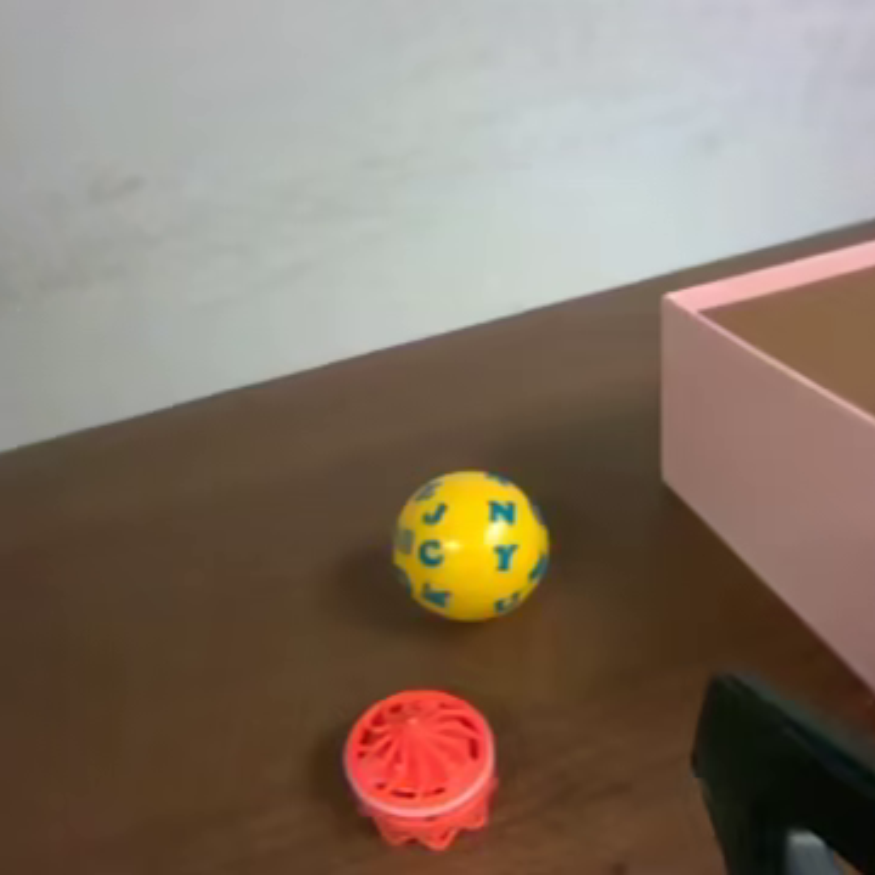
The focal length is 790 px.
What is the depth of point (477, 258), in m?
0.625
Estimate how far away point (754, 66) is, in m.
0.593
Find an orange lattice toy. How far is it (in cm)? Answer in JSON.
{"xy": [421, 742], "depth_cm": 27.4}
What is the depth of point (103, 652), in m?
0.391
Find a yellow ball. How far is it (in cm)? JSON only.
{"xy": [470, 538], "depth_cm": 31.9}
